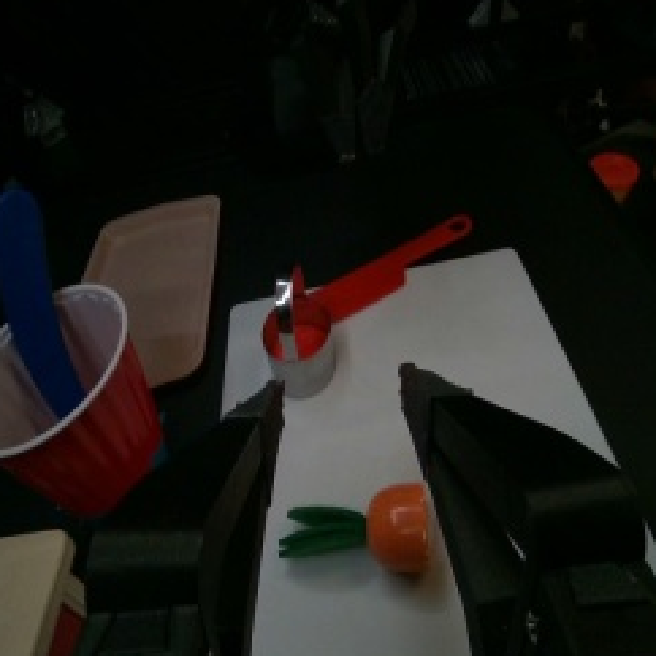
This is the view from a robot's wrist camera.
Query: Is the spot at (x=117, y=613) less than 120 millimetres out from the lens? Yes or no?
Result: yes
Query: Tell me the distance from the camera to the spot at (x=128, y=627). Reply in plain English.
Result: Roughly 69 millimetres.
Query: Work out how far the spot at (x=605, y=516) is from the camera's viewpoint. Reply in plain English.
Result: About 71 millimetres from the camera.
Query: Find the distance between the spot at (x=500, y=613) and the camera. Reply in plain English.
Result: Estimated at 99 millimetres.
